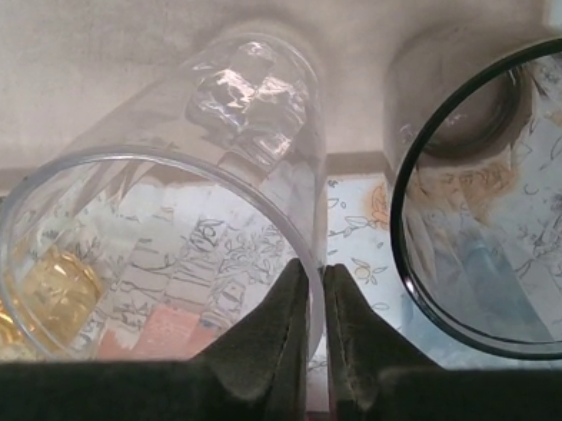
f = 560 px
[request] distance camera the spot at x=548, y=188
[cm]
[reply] Close to 22.1 centimeters.
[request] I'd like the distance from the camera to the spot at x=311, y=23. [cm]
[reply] About 24.6 centimeters from the camera.
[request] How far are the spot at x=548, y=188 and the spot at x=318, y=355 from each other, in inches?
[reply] It's about 6.4 inches.
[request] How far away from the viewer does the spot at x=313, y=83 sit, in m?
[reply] Around 0.254 meters.
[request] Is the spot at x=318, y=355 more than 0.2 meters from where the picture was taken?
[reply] No.
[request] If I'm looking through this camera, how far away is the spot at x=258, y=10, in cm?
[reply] It's 24.6 centimeters away.
